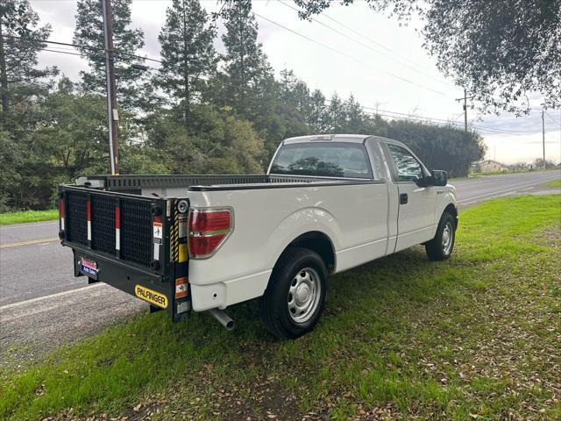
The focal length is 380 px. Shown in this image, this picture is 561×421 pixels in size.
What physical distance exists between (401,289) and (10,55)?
23845 mm

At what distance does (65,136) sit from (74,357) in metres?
19.3

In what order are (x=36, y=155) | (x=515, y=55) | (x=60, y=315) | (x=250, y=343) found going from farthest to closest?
(x=36, y=155) → (x=515, y=55) → (x=60, y=315) → (x=250, y=343)

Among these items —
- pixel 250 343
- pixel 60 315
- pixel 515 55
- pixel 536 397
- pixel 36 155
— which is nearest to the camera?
pixel 536 397

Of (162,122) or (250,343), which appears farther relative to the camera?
(162,122)

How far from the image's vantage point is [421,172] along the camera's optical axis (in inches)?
217

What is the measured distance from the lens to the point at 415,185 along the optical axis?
511 centimetres

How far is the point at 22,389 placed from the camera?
2738 mm

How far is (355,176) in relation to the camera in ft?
15.5

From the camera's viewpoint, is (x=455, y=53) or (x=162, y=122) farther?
(x=162, y=122)

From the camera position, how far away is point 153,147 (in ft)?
80.4

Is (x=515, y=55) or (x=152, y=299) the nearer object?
(x=152, y=299)

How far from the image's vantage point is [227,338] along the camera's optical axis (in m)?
3.53

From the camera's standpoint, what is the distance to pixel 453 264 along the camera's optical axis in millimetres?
5887

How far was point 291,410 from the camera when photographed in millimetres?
2584

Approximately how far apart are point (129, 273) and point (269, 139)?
35721 mm

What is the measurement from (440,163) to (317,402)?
168 ft

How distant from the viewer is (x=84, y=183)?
405cm

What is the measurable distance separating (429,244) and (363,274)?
53.6 inches

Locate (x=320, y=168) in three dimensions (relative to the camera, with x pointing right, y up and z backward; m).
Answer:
(0.54, 0.56, -5.10)

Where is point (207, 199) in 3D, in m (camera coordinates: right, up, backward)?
(-0.50, 0.07, -2.58)

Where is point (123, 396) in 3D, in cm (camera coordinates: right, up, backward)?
(-112, -132, -271)

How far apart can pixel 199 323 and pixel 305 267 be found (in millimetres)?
1251
